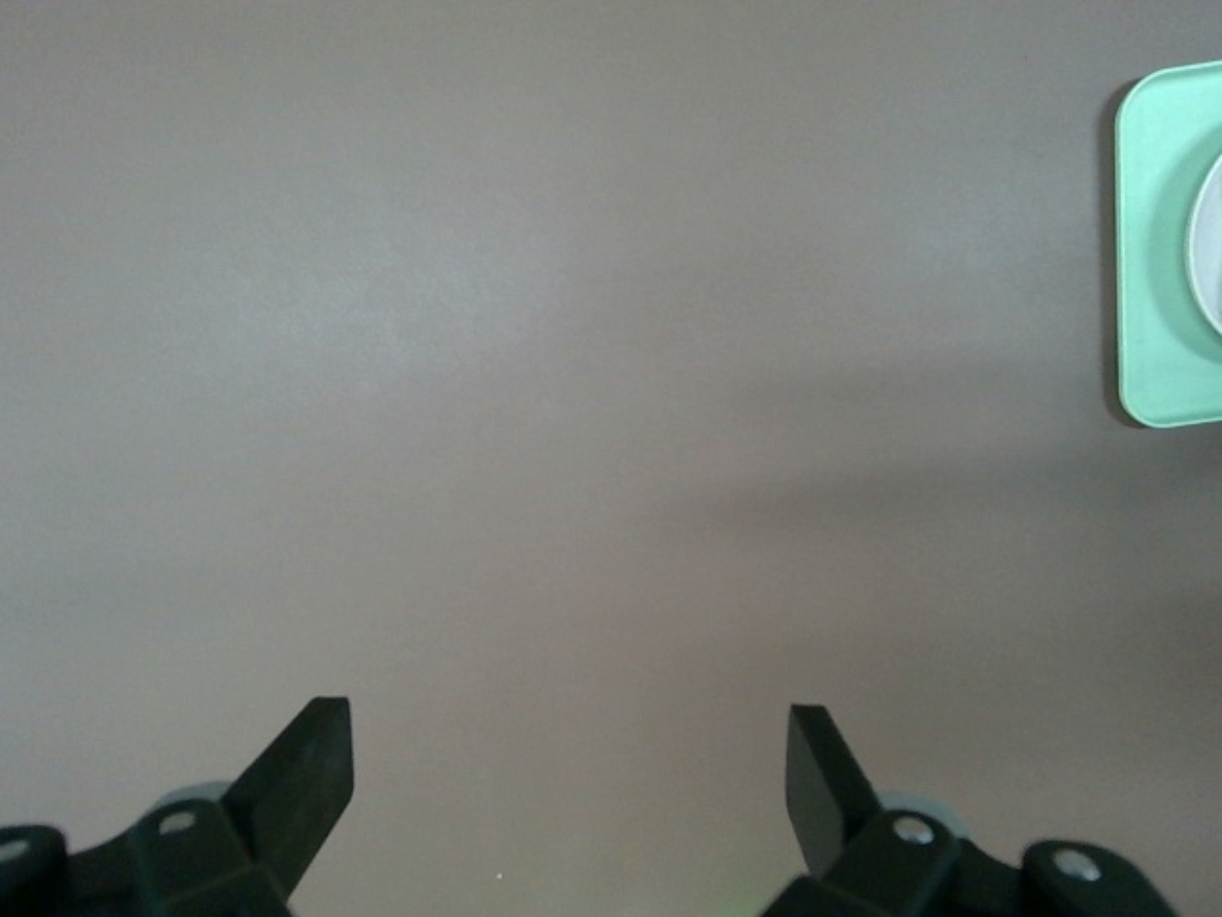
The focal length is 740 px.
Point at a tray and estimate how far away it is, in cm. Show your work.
Location: (1152, 266)
Endpoints: (1167, 69), (1167, 426)
Apparent size = 426 - 69 = 357 px
Physical size ≈ 26.5 cm
Distance = focal length × physical size / apparent size = 740 × 26.5 / 357 = 54.9 cm
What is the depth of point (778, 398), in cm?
58.2
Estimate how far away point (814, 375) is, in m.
0.579
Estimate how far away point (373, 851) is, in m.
0.646
